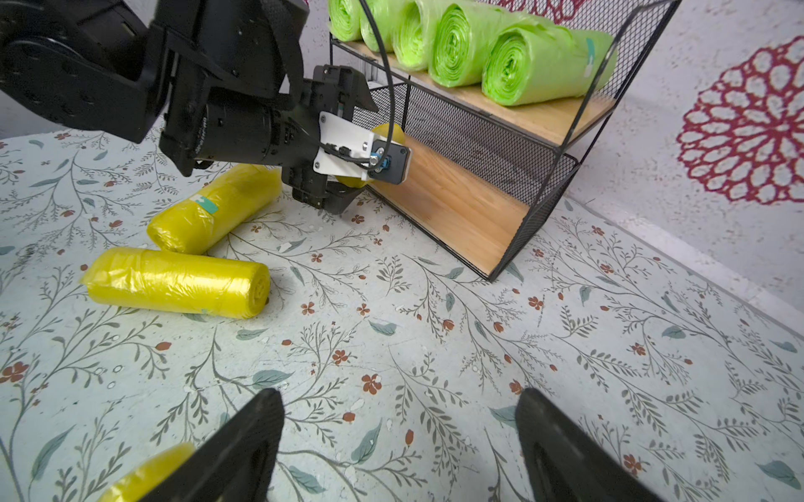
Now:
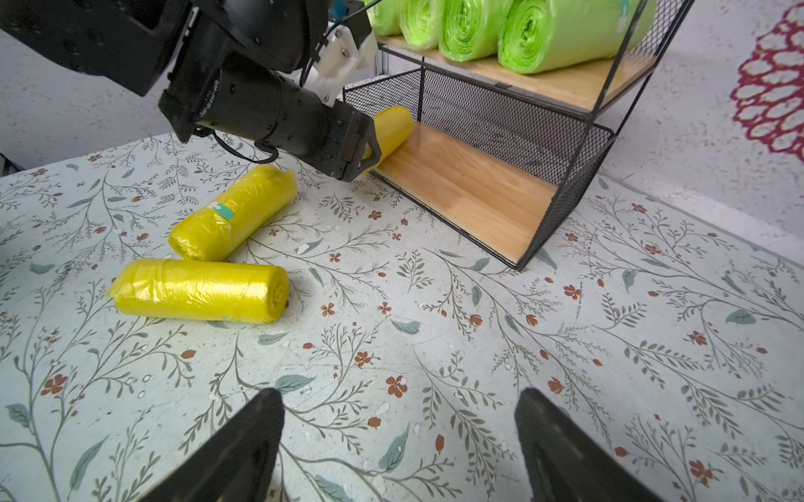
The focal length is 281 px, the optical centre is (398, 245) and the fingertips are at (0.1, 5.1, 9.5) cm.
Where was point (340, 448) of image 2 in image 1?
[315, 441]
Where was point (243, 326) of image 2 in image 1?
[221, 321]
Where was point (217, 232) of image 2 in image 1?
[199, 225]
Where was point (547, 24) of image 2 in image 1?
[526, 66]
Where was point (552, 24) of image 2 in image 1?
[530, 66]
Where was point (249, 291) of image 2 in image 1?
[231, 286]
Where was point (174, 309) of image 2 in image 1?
[151, 300]
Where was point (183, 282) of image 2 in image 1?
[163, 273]
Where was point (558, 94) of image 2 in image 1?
[533, 128]
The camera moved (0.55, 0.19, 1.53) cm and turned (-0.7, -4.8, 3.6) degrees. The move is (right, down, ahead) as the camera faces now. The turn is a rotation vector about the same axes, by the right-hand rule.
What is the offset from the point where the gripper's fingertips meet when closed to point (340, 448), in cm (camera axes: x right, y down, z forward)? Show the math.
In image 1: (315, 441)
Lens distortion: small, but non-square pixels can throw off triangulation
Depth by eye: about 20.0 cm
Right of the camera: about -4.2 cm
Down from the camera: about 13.5 cm
Offset = (right, down, depth) - fingertips = (-4.2, 13.5, 20.0) - (0.1, 5.1, 9.5) = (-4.3, 8.4, 10.5) cm
Between the fingers? no
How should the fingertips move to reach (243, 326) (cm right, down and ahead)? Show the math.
In image 1: (221, 321)
Lens distortion: small
Without the rotation = (221, 321) rotated by (0.7, 4.8, -3.6) degrees = (257, 324)
Disparity in x = 257 - 243 = 14 px
Pixels from centre = 257 - 398 = -141 px
Depth = (focal length * move right - pixels from centre * move ahead) / disparity = (281 * 0.55 - (-141) * 1.53) / 14 = (154.55 - (-215.73)) / 14 = 370.28 / 14 = 26.4 cm
Right of the camera: about -14.6 cm
Down from the camera: about 7.1 cm
Offset = (right, down, depth) - fingertips = (-14.6, 7.1, 26.4) - (0.1, 5.1, 9.5) = (-14.7, 2.0, 16.9) cm
Between the fingers? no
